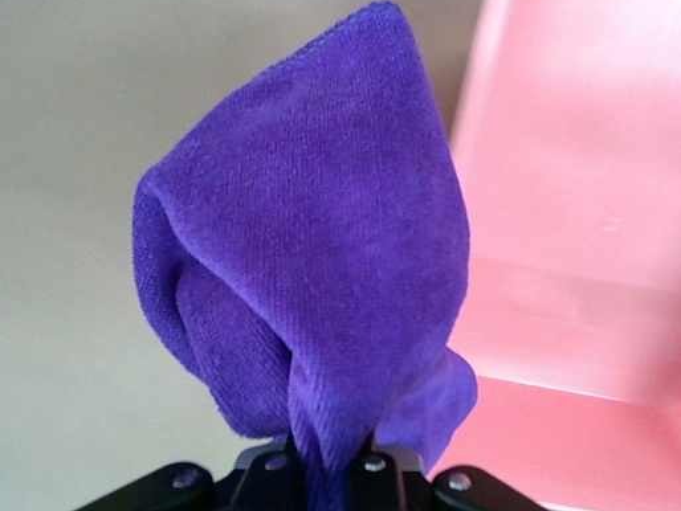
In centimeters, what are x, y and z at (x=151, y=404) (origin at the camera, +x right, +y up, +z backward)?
(-17.0, -13.4, -47.7)

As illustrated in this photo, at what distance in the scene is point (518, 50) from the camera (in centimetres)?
27.3

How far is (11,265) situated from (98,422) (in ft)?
0.579

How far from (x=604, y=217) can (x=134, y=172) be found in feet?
1.019

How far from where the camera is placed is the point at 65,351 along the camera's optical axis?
1.495ft

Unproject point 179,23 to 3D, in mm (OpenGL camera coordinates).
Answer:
(-93, 134, -296)

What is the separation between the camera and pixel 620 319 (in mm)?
353

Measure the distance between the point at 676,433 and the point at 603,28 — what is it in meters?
0.302

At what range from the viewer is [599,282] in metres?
0.339

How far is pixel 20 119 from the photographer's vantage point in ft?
1.132

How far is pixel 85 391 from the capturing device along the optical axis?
1.573ft

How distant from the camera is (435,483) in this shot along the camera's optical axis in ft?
0.365

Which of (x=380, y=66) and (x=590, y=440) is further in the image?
(x=590, y=440)

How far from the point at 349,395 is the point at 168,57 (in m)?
0.262

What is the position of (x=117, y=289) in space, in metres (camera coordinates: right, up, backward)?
(-0.173, -0.026, -0.410)

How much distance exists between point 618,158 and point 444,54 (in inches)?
4.76

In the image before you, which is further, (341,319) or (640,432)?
(640,432)

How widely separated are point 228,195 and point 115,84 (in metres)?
0.242

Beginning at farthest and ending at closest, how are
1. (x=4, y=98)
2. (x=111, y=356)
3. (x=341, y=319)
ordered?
(x=111, y=356) → (x=4, y=98) → (x=341, y=319)

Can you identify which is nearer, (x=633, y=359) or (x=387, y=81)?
(x=387, y=81)

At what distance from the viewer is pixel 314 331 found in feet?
0.392

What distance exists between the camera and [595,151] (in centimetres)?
29.3

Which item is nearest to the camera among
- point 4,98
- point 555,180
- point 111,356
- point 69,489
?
point 555,180
